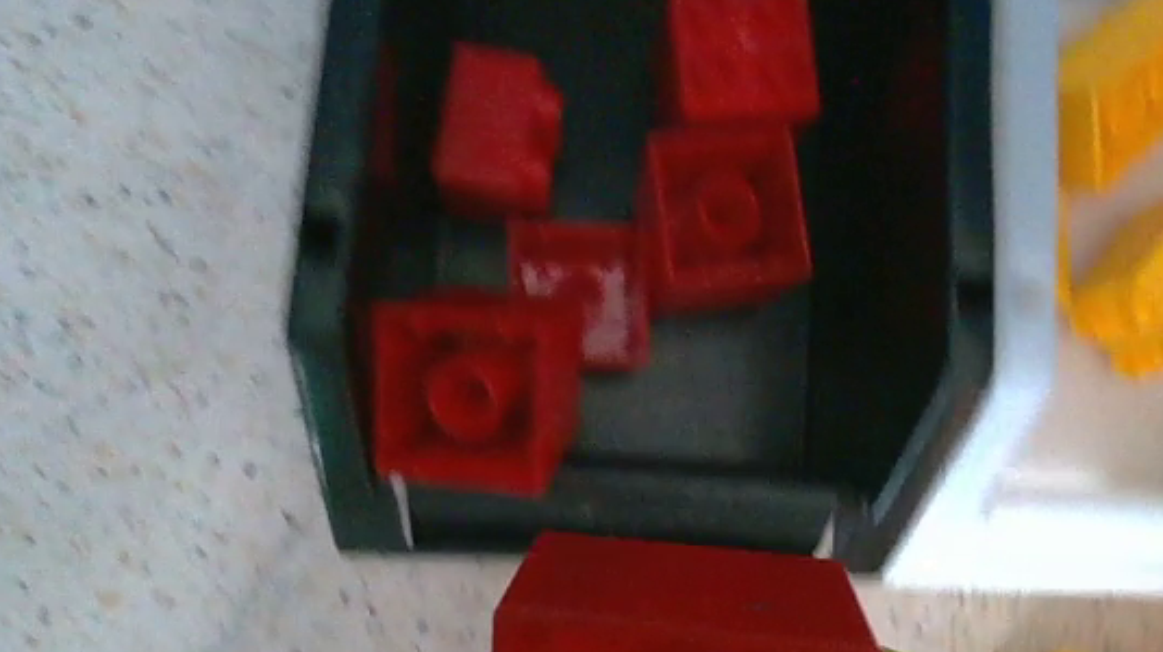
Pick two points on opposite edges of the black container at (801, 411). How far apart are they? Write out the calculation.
Actual span ≈ 11.8 cm
Edges: (305, 215), (990, 218)
Span in the image = √((990 − 305)² + (218 − 215)²) = 685 px
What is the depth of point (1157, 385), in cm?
23.6
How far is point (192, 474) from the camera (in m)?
0.204
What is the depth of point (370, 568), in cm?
20.6
